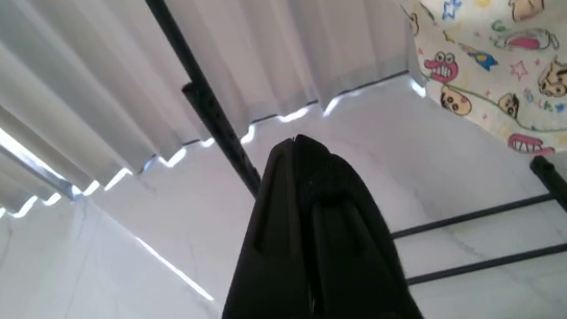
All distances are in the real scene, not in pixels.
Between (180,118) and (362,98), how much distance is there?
0.741 metres

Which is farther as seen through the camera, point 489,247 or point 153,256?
point 153,256

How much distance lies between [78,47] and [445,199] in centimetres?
125.2

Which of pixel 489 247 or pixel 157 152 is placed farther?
pixel 157 152

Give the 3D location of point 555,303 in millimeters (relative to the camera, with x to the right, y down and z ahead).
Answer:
(621, 331, 803)

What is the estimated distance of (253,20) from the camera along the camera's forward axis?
44.61 inches

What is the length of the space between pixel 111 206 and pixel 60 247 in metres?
0.256

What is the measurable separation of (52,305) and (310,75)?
1.292 m

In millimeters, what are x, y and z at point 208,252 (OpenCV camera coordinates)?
(-260, 325, 1161)

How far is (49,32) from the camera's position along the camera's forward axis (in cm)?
101.6

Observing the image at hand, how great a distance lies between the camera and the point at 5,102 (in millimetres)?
1138

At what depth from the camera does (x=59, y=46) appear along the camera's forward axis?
41.57 inches

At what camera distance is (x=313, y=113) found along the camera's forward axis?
1.403m

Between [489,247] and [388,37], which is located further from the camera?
[388,37]

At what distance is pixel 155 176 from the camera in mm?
1443

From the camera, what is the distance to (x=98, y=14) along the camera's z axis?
1008 millimetres

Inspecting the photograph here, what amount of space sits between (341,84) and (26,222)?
155.7cm

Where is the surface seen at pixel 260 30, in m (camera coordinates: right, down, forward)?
(-0.083, -0.441, 1.163)

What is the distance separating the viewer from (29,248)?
140.4cm

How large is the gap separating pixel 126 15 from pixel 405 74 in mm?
1051

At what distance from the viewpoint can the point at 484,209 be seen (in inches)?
38.85
